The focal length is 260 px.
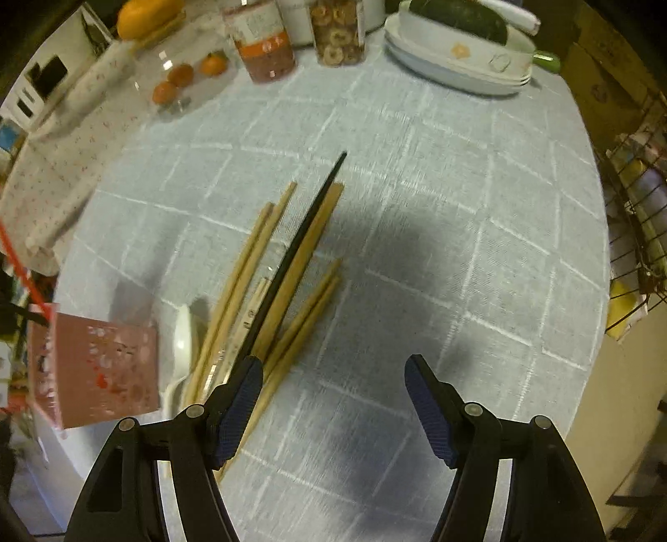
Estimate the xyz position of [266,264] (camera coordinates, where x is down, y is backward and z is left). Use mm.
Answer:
(-19, -167, 46)

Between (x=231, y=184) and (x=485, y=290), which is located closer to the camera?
(x=485, y=290)

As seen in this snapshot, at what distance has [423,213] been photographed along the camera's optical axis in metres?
0.161

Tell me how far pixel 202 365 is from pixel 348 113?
231 mm

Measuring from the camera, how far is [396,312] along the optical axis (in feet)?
0.498

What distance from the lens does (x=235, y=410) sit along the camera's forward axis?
0.251 feet

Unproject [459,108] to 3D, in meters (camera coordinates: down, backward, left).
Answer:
(-0.174, -0.175, -0.117)

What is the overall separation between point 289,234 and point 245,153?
9.6 cm

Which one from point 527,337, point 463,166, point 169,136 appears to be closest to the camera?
point 527,337

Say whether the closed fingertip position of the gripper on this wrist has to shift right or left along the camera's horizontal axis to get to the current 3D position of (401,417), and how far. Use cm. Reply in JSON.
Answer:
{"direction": "right", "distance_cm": 3.9}

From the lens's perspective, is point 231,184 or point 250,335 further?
point 231,184

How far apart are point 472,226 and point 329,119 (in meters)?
0.147

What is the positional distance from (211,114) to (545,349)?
37.7cm

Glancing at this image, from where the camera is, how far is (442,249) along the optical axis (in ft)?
0.509

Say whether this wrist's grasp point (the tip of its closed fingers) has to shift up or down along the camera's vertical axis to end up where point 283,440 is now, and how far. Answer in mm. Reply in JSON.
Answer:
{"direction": "down", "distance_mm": 59}

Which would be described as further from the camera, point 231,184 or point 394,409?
point 231,184

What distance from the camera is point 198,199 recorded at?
18.5 centimetres

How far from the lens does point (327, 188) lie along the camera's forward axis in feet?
0.561

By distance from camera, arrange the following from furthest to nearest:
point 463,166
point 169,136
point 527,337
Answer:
point 169,136 → point 463,166 → point 527,337

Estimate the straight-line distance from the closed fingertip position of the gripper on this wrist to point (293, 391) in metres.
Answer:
0.041

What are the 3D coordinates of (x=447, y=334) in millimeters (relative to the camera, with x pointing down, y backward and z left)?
(26, -145, -69)

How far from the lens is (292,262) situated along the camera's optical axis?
0.160 meters

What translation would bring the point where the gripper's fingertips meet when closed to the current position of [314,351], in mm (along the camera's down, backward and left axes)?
(-1, -23, 14)

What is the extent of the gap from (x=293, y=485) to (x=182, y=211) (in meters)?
0.231

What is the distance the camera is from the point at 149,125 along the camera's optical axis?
0.230m

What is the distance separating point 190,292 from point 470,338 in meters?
0.196

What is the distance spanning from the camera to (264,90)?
0.205m
